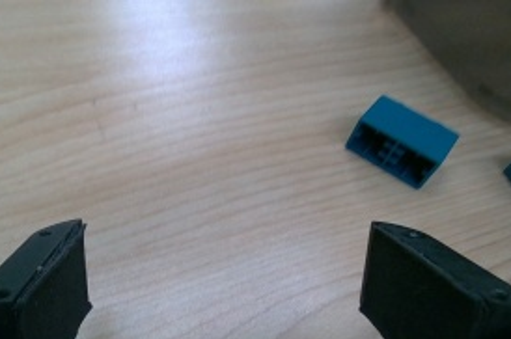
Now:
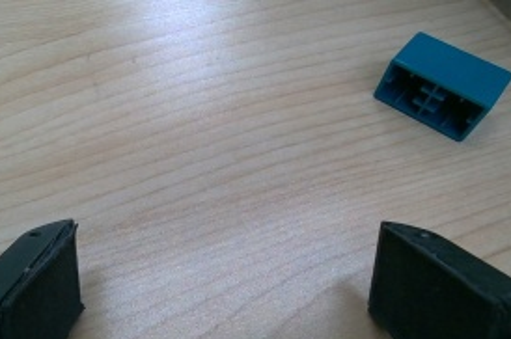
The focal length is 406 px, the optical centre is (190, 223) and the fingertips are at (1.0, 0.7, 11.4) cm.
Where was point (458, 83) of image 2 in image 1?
[415, 141]
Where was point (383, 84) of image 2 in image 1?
[353, 138]
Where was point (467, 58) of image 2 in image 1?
[421, 120]
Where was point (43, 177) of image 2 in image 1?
[54, 211]
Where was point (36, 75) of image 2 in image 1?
[46, 117]
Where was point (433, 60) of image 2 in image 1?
[394, 120]
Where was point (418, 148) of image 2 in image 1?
[382, 193]
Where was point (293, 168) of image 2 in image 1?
[276, 209]
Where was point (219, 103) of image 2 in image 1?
[211, 148]
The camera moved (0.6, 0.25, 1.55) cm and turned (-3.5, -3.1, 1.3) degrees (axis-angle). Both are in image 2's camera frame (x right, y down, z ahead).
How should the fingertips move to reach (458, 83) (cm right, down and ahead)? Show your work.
Match in image 1: (415, 141)
Lens distortion: small
Corrected for the turn = (415, 141) rotated by (3.5, 3.1, -1.3) degrees = (446, 106)
Disparity in y = 106 - 83 = 23 px
Pixels from centre = 106 - 223 = -117 px
Depth = (focal length * move down - pixels from centre * move ahead) / disparity = (406 * 0.25 - (-117) * 1.55) / 23 = (101.5 - (-181.35)) / 23 = 282.85 / 23 = 12.3 cm
Right of the camera = (x - centre x) * depth / focal length = (458 - 190) * 12.3 / 406 = 8.1 cm
Down from the camera = (y - centre y) * depth / focal length = (83 - 223) * 12.3 / 406 = -4.2 cm
Offset = (right, down, depth) - fingertips = (8.1, -4.2, 12.3) - (1.0, 0.7, 11.4) = (7.1, -4.9, 0.9) cm
Would the fingertips close on that exact spot? no
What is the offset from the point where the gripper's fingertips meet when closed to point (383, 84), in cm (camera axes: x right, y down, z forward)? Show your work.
Match in image 1: (353, 138)
Lens distortion: small
Corrected for the turn = (353, 138) rotated by (3.5, 3.1, -1.3) degrees = (380, 105)
Disparity in y = 105 - 84 = 21 px
Pixels from centre = 105 - 223 = -118 px
Depth = (focal length * move down - pixels from centre * move ahead) / disparity = (406 * 0.25 - (-118) * 1.55) / 21 = (101.5 - (-182.9)) / 21 = 284.4 / 21 = 13.5 cm
Right of the camera = (x - centre x) * depth / focal length = (383 - 190) * 13.5 / 406 = 6.4 cm
Down from the camera = (y - centre y) * depth / focal length = (84 - 223) * 13.5 / 406 = -4.6 cm
Offset = (right, down, depth) - fingertips = (6.4, -4.6, 13.5) - (1.0, 0.7, 11.4) = (5.4, -5.3, 2.1) cm
Would the fingertips close on that exact spot? no
